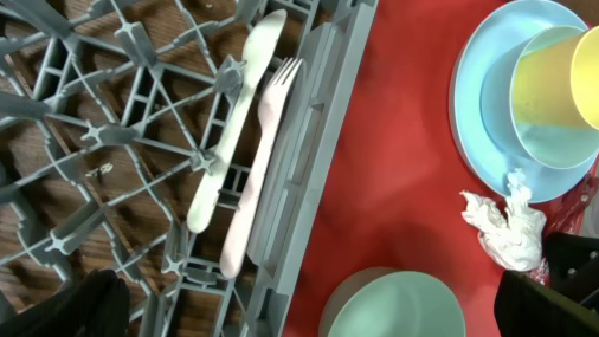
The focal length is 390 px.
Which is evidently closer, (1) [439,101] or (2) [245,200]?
(2) [245,200]

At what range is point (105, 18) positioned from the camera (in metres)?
0.25

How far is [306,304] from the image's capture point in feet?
1.02

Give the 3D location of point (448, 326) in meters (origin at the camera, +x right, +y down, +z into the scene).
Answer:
(0.121, 0.129, 0.311)

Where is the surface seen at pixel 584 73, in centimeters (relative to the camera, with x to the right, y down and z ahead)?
(20.8, -6.9, 26.9)

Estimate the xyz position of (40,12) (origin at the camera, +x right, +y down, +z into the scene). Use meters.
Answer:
(-0.133, -0.080, 0.197)

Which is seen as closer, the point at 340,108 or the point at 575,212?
the point at 340,108

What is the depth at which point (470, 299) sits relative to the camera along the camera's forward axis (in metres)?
0.36

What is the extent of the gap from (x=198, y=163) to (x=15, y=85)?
11.6cm

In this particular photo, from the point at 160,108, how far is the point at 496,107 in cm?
26.3

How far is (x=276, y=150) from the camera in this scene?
0.863ft

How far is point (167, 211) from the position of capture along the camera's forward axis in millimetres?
268

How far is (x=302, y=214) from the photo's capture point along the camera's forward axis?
20.2 centimetres

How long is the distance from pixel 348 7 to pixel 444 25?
0.15m

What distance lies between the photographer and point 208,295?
0.945 ft

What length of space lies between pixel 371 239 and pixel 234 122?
0.15 m

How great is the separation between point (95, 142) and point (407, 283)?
0.26m

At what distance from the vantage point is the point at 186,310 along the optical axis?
285mm

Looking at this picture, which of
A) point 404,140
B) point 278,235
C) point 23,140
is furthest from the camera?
point 404,140

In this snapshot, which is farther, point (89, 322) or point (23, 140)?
point (23, 140)

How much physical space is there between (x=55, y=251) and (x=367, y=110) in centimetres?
24.2

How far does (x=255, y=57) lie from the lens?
250 mm

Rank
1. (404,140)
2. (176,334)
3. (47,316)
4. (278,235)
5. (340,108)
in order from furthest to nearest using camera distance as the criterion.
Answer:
(404,140) > (176,334) > (278,235) > (340,108) > (47,316)
